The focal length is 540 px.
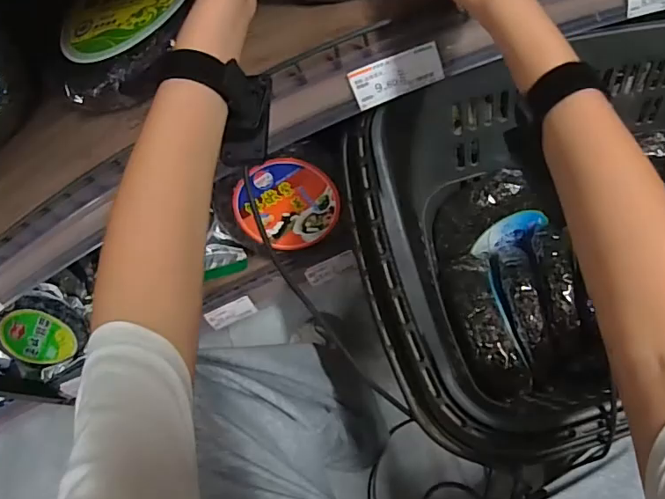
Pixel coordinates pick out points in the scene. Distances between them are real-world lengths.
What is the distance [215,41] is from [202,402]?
27.1 cm

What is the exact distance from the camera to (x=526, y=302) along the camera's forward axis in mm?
619

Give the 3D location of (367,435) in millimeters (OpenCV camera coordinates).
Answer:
(45, 262, 734)

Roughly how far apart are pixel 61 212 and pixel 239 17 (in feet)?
0.91

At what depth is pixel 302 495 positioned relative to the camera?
17.39 inches

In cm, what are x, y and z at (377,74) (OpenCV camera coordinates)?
(3.6, -15.3, 45.6)

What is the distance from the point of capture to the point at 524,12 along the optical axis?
0.30 meters

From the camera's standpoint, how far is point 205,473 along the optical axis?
393 mm

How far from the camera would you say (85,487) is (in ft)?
0.67

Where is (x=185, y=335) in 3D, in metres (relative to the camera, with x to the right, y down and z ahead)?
(-0.083, 0.046, 0.292)

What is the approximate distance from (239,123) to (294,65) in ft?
0.33

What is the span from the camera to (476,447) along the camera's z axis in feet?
1.32

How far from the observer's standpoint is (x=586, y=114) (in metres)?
0.27

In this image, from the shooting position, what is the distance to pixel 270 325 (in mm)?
935

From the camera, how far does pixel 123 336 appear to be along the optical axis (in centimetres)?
26.6
